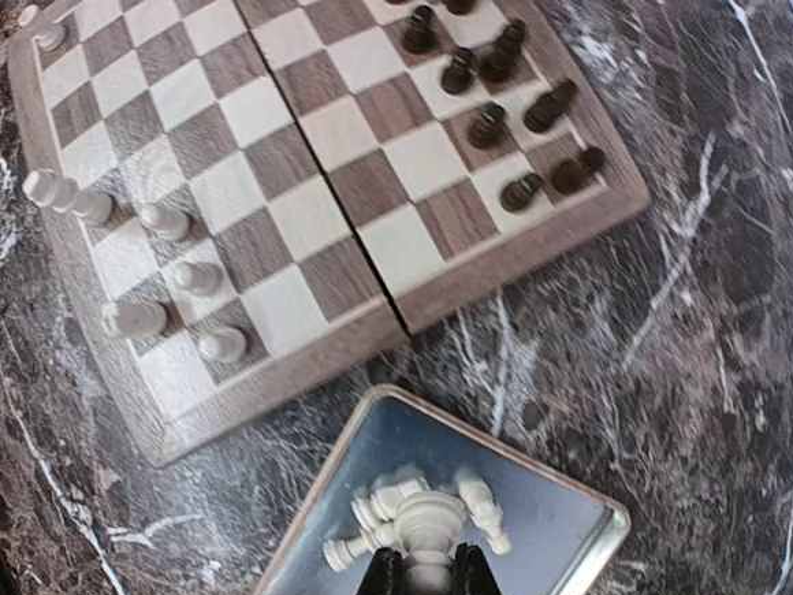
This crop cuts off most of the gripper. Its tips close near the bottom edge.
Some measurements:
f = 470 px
Getting the TCP in line with the board seen at x=280, y=122 takes 6.8cm to the left and 8.9cm up.
Moving straight along its axis, the tool tip reaches the level of the board seen at x=280, y=122 after 15.6cm.
The straight-line distance between the gripper tips and the grey metal tray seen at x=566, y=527 is 18.2cm.
